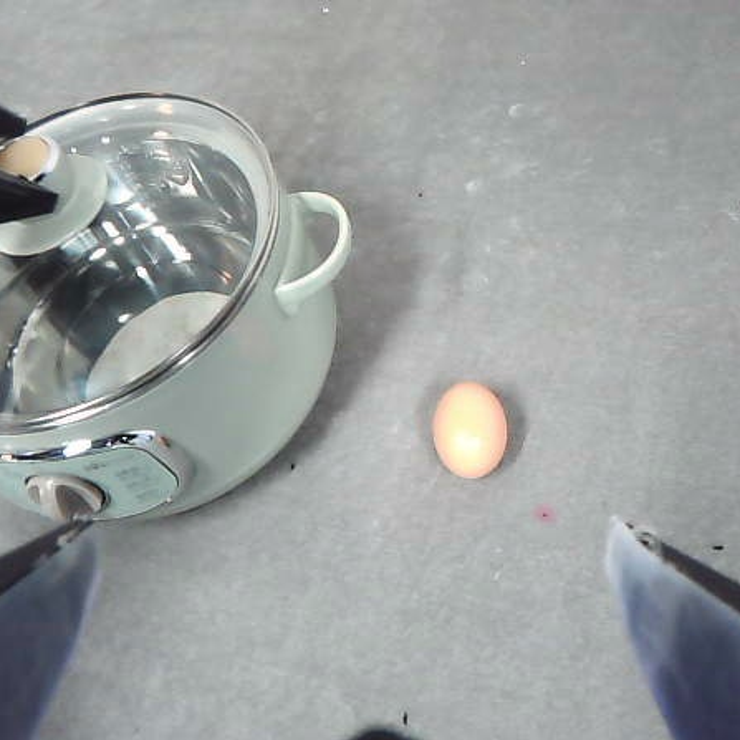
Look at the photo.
[request] Can the camera see the lid right now? Yes or no?
[reply] Yes
[request] Where in the image can you see the pot?
[reply] x=244, y=389
[request] At which pixel can you see the egg, and how far away, in millimetres?
[reply] x=472, y=427, 417 millimeters
